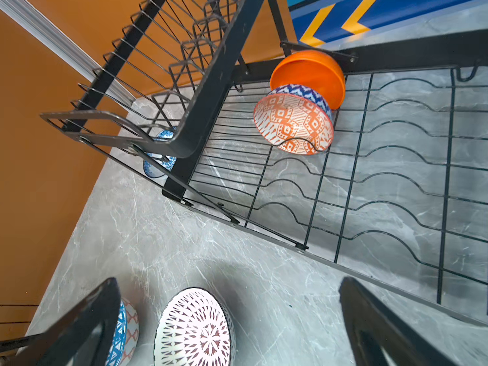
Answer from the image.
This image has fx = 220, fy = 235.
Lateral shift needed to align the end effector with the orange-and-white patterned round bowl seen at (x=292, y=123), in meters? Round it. right by 0.11 meters
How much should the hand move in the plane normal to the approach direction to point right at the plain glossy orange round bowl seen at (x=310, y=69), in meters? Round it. right by 0.13 meters, up by 0.05 meters
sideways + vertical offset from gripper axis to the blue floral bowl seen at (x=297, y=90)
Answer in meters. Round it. right by 0.09 meters, up by 0.04 meters
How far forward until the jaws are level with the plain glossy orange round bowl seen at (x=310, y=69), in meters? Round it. 0.29 meters
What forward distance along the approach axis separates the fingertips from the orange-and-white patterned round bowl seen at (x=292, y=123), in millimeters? 294 millimeters
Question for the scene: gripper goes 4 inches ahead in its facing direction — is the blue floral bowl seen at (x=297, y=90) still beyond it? yes
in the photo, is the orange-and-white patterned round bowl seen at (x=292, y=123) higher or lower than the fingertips higher
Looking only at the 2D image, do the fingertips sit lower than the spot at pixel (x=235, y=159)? yes
